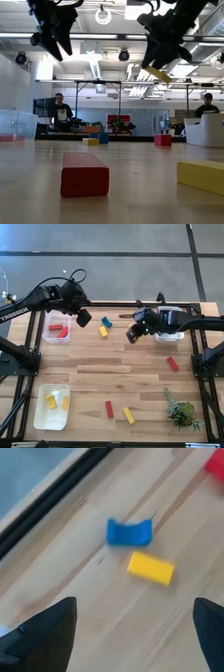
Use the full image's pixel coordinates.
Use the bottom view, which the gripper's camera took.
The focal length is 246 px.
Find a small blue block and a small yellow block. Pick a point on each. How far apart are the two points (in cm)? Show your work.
Small blue block: pixel (128, 531), depth ≈ 35.3 cm
Small yellow block: pixel (150, 568), depth ≈ 34.0 cm
Offset across the image ≈ 6.0 cm
Depth offset = 35.3 - 34.0 = 1.3 cm
Straight-line distance = √(offset across the image² + depth offset²) = √(6.0² + 1.3²) = 6.1 cm
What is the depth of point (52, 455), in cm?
137.9
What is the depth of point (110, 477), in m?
0.38
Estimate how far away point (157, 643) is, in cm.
33.4
